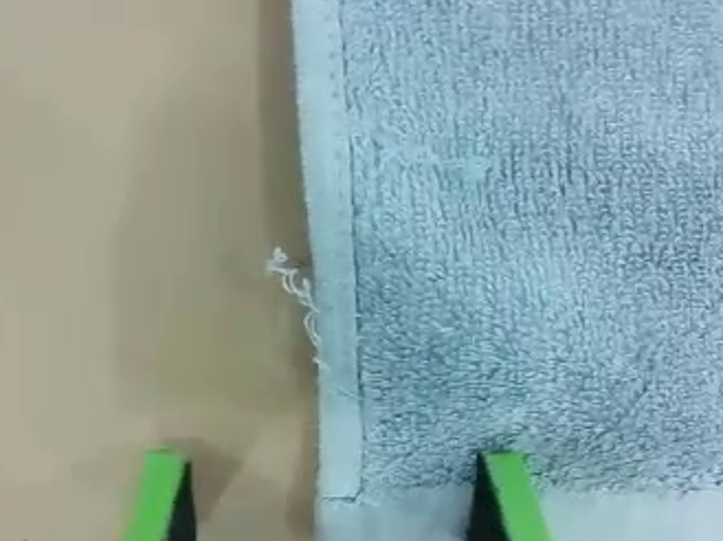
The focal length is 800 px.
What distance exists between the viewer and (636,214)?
0.138m

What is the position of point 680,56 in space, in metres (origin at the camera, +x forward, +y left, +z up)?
(0.132, -0.058, 0.039)

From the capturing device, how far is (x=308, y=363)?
145 mm

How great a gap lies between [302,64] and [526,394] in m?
0.072

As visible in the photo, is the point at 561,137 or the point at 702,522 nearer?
the point at 561,137

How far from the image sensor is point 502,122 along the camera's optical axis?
135 millimetres

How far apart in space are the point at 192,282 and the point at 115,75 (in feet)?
0.129

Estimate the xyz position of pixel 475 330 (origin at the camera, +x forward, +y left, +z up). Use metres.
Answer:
(0.143, -0.021, -0.011)

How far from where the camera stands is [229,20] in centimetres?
13.0

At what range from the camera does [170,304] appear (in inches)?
5.58

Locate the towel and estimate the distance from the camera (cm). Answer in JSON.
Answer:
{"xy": [653, 102], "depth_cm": 13.4}

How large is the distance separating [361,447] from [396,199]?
0.154 feet

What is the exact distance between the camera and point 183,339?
0.143 meters

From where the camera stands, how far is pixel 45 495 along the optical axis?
5.95 inches

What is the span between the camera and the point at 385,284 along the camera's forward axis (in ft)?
0.459
